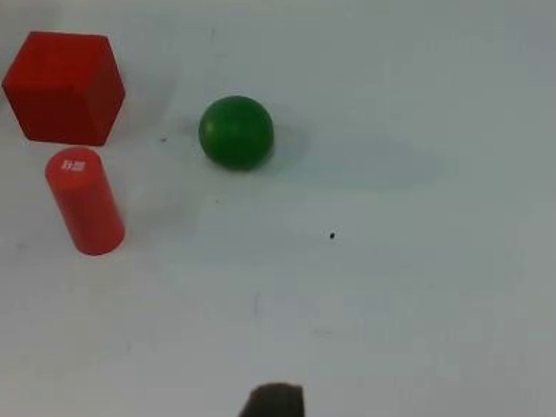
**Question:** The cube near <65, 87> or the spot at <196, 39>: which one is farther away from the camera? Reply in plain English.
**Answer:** Comparing the cube near <65, 87> with the spot at <196, 39>, the object at greater depth is the spot at <196, 39>.

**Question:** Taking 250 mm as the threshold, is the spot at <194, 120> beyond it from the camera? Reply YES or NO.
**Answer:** YES.

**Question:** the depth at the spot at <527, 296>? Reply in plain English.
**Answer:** The spot at <527, 296> has a depth from the camera of 455 mm.

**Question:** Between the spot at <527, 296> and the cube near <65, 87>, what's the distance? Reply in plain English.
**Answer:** From the spot at <527, 296> to the cube near <65, 87> it is 283 mm.

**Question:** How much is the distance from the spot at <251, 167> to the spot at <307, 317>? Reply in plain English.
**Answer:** The estimated distance from the spot at <307, 317> to the spot at <251, 167> is 108 mm.

